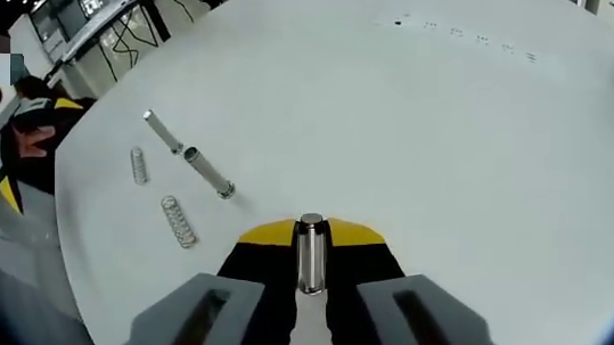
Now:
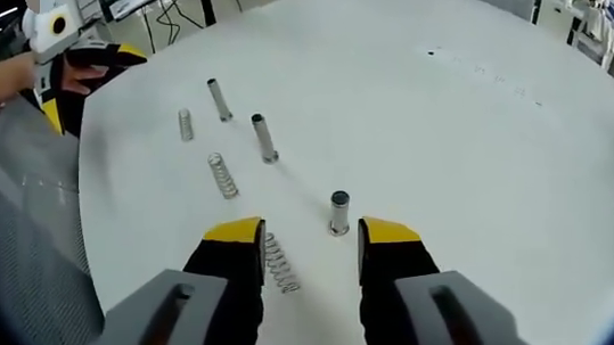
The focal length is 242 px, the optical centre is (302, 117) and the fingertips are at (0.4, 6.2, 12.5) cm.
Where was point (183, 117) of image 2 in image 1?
[136, 157]
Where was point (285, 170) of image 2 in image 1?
[243, 202]
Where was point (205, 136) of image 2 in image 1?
[158, 175]
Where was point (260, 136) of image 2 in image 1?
[203, 172]
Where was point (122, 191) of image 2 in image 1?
[95, 250]
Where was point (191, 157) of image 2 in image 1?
[147, 204]
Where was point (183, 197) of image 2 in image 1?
[146, 251]
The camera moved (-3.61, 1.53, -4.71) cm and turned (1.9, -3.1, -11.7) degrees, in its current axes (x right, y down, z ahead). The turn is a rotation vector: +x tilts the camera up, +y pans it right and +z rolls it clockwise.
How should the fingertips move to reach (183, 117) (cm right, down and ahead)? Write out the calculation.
Match in image 1: (136, 157)
Lens distortion: too large to triangulate
Estimated depth ~ 29.7 cm
Right of the camera ~ -16.0 cm
Down from the camera ~ 0.1 cm
Offset = (right, down, depth) - fingertips = (-16.0, 0.1, 29.7) - (0.4, 6.2, 12.5) = (-16.4, -6.1, 17.2) cm
Would closing now pinch that exact spot? no
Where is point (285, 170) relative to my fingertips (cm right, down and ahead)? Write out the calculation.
Match in image 1: (243, 202)
Lens distortion: too large to triangulate
Estimated depth ~ 23.2 cm
Right of the camera = (x - centre x) * depth / focal length = (285 - 302) * 23.2 / 242 = -1.6 cm
Down from the camera = (y - centre y) * depth / focal length = (170 - 117) * 23.2 / 242 = 5.1 cm
Offset = (right, down, depth) - fingertips = (-1.6, 5.1, 23.2) - (0.4, 6.2, 12.5) = (-2.0, -1.1, 10.7) cm
Would closing now pinch that exact spot? no
